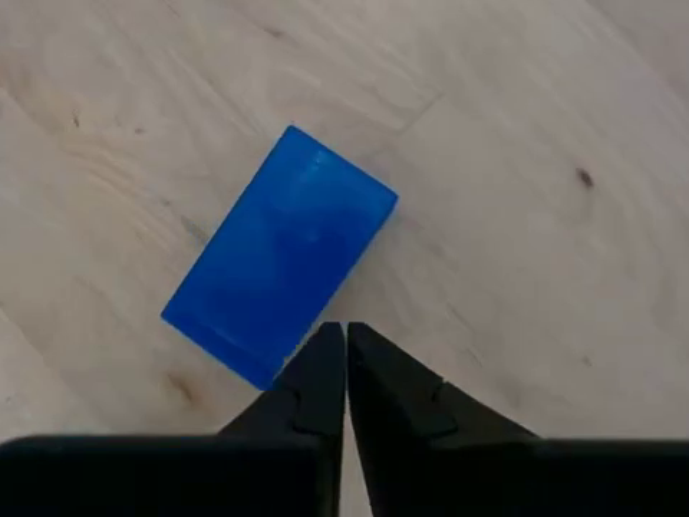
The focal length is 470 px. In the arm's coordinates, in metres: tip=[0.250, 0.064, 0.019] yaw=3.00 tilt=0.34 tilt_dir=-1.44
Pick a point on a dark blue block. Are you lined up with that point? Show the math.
Dark blue block: at (279, 256)
Going straight down, the gripper lands at: (341, 324)
Error right in the picture ~ -0.016 m
Error up in the picture ~ 0.020 m
Picture right, in the arm's axes = (cos(yaw), sin(yaw)) = (cos(3.00), sin(3.00)) = (-0.990, 0.141)
Picture up, in the arm's axes = (-sin(yaw), cos(yaw)) = (-0.141, -0.990)
Move = error right * picture right + error up * picture up = -0.016 * (-0.990, 0.141) + 0.020 * (-0.141, -0.990) = (0.013, -0.022) m
New position = tip + move = (0.250, 0.064) + (0.013, -0.022) = (0.263, 0.042) m
Distance to move = sqrt(0.013**2 + (-0.022)**2) = 0.026 m
Lined up (within 0.02 m)? 0.026 >= 0.02, so no
